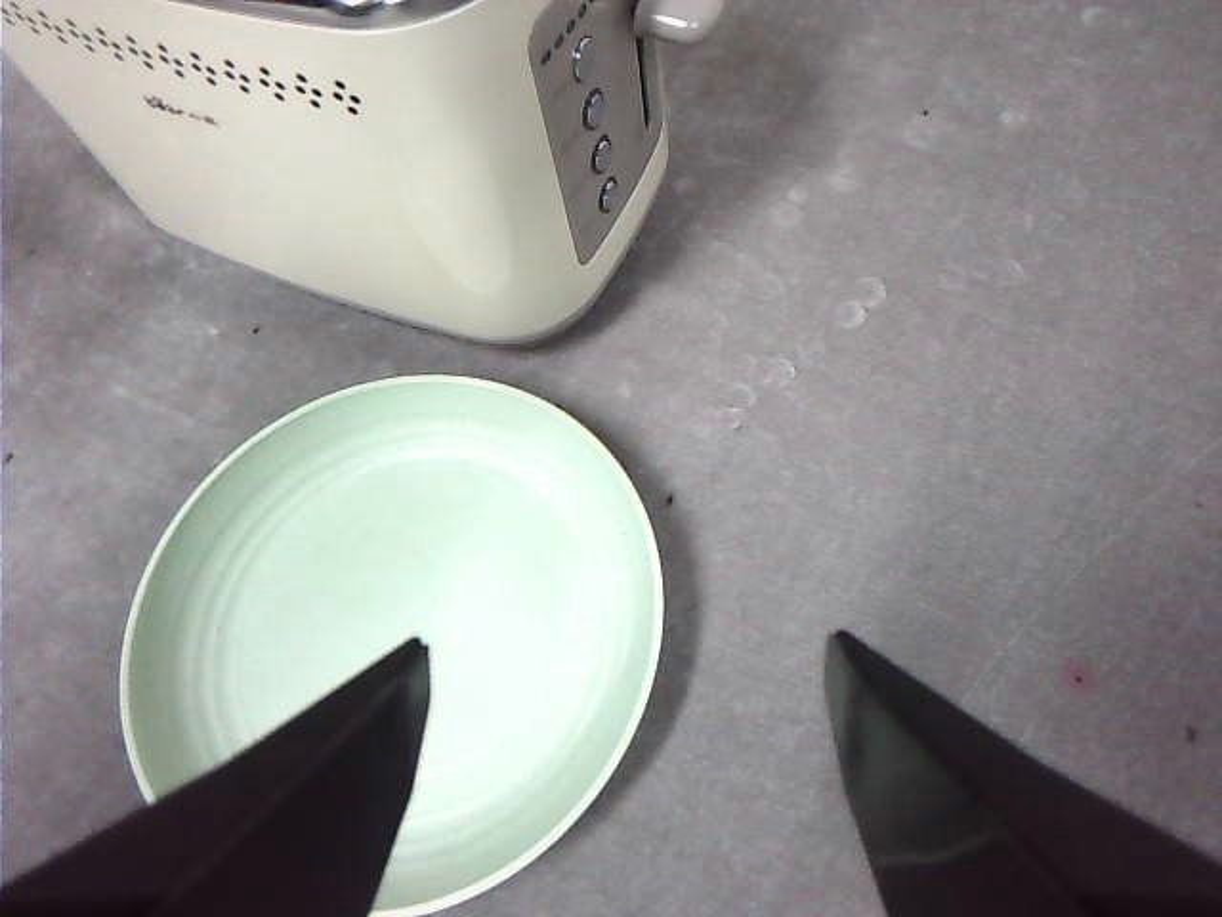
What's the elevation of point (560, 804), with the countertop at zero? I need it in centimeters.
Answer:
1.7 cm
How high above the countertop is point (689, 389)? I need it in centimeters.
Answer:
0.0 cm
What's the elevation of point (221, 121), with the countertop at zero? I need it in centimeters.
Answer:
12.3 cm
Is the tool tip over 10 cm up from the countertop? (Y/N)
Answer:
Y
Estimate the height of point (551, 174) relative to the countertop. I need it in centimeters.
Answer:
10.1 cm
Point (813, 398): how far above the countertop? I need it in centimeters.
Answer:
0.0 cm
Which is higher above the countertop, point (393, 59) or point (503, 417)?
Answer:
point (393, 59)
